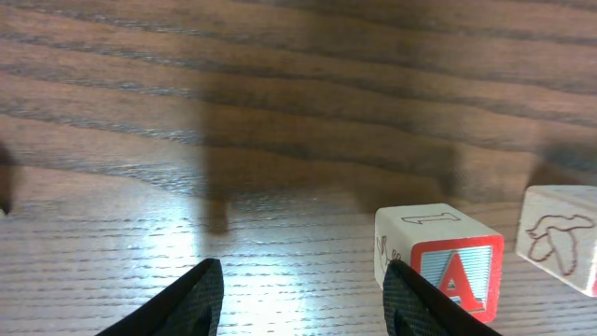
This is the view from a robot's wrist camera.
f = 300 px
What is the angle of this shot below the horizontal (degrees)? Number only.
77
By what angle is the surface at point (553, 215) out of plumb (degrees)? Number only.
1
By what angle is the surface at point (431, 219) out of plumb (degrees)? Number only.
2
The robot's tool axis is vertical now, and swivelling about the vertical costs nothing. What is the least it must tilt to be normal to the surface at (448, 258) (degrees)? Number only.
5
